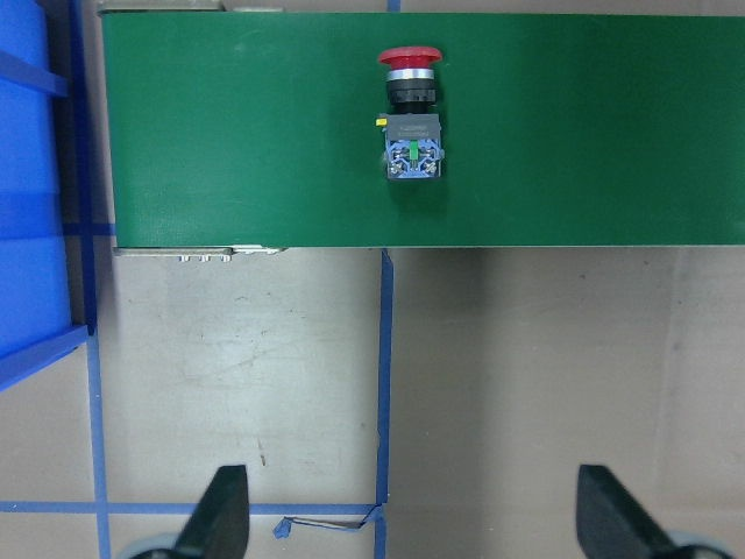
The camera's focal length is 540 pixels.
would 300 mm of forward travel leave the gripper short of the red-capped button
Write 1 for yes and 0 for no. 0
What is the up/down distance the TCP must travel in the tool frame to align with the red-capped button? Around 177 mm up, I think.
